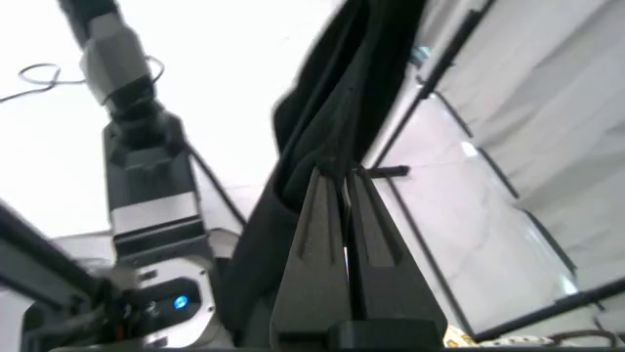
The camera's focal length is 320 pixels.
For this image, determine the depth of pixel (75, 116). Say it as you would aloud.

One hundred nineteen centimetres

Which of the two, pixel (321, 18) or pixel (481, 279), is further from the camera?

Pixel (321, 18)

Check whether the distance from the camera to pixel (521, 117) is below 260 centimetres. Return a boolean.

True

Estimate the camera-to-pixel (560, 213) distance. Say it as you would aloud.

One hundred forty-one centimetres

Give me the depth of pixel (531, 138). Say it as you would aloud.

One hundred fifty-one centimetres

